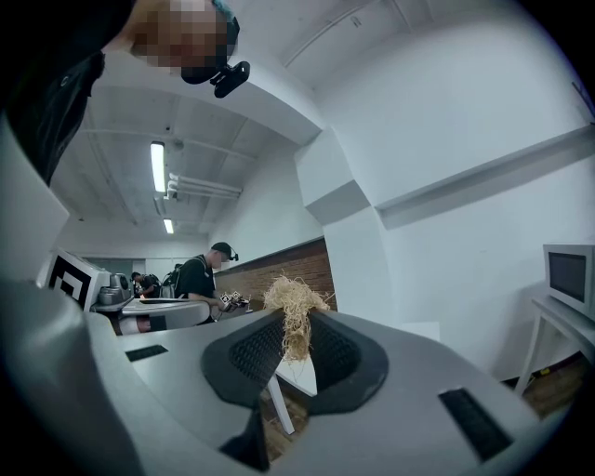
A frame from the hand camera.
- camera to pixel [345, 120] distance pls
Measure in m.
- 0.93m
- please estimate depth for pixel [326, 290]
Measure in m.
- 1.24m
- farther from camera: pixel [311, 252] or pixel [227, 150]?
- pixel [227, 150]
- how far away is pixel [301, 222] from the camera in this shot
Measure in m.
- 1.30m
- What's the range from the camera to pixel [245, 159] (m)?
- 2.14m
- From where this photo was taken, how far away is pixel [403, 204] (m)?
- 0.78m
